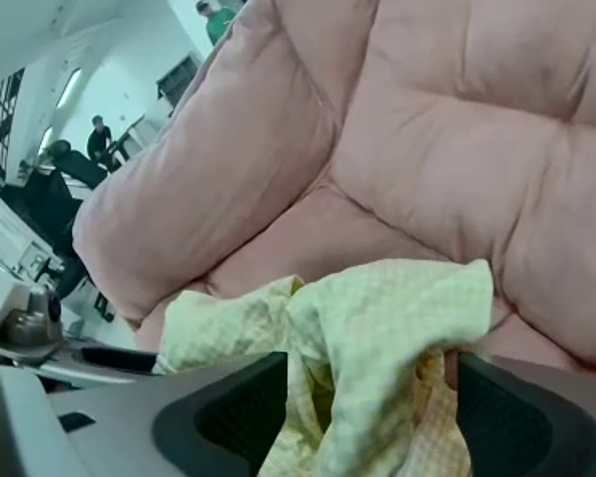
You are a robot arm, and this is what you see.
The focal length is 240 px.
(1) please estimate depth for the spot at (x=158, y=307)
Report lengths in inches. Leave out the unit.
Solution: 12.7
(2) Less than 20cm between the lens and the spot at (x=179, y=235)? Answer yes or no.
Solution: No
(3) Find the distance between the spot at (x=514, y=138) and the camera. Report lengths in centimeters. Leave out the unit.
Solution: 11.5
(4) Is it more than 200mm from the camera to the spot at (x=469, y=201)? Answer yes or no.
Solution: No
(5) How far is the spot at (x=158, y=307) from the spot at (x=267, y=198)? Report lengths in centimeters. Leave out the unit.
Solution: 21.0
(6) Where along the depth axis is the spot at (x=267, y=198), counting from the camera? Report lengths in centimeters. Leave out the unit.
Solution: 29.9
